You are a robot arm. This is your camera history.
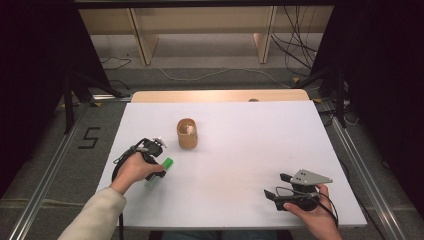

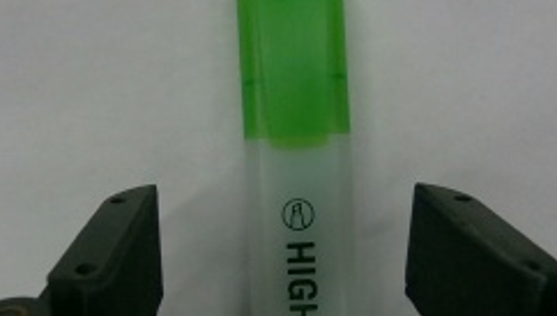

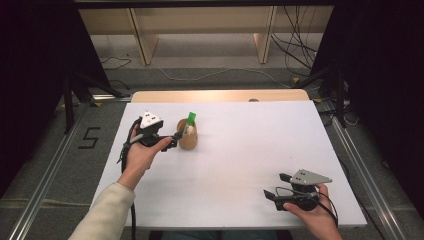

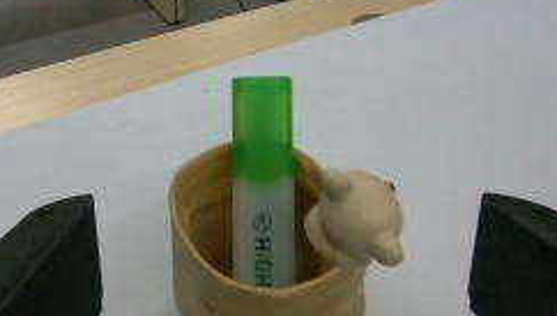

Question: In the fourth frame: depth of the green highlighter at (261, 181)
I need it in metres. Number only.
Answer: 0.194

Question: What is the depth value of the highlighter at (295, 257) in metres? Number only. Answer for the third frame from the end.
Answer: 0.116

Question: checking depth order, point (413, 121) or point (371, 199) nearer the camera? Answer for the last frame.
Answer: point (371, 199)

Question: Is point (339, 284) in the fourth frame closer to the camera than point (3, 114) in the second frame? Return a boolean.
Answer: false

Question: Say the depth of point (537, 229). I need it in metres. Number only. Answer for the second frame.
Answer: 0.132

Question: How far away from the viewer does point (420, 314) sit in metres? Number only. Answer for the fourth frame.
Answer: 0.248

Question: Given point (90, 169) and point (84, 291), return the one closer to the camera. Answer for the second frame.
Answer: point (84, 291)

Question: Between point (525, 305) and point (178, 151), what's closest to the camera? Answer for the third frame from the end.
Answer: point (525, 305)

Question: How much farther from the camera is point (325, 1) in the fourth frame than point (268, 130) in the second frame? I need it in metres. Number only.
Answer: 0.420

